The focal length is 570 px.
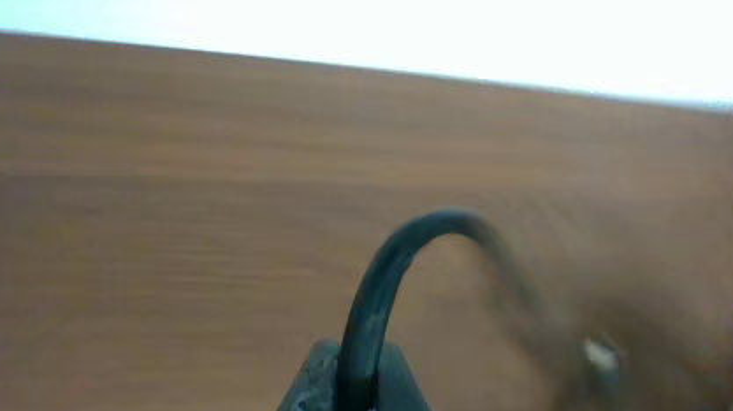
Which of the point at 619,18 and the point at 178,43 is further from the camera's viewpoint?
the point at 619,18

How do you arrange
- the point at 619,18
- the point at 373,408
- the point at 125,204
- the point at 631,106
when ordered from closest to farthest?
the point at 373,408, the point at 125,204, the point at 619,18, the point at 631,106

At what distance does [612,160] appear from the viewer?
613mm

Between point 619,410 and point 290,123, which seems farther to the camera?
point 290,123

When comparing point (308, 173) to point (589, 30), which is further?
point (589, 30)

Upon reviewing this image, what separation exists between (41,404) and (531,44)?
52.7cm

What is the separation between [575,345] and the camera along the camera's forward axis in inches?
18.85

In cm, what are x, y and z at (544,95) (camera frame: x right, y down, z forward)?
(20.2, -12.5, 64.1)

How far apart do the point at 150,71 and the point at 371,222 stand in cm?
24.4

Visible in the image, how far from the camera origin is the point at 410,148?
546 mm

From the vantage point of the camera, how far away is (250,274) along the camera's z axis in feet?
1.432

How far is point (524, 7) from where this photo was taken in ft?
1.787

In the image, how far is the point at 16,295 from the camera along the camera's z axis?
1.261ft

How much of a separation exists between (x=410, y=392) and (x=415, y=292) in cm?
39.2

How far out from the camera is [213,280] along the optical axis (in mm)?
426

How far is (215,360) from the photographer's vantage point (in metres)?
0.397

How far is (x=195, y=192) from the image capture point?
460 mm

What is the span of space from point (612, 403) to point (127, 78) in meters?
0.491

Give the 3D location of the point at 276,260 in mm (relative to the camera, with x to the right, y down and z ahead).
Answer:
(-70, 43, 448)

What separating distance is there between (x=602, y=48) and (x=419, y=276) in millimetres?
339

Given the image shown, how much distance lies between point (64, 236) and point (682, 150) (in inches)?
25.19

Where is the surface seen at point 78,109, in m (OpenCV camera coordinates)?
(-0.241, -0.080, 0.472)

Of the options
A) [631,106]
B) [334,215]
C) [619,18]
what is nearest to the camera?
[334,215]
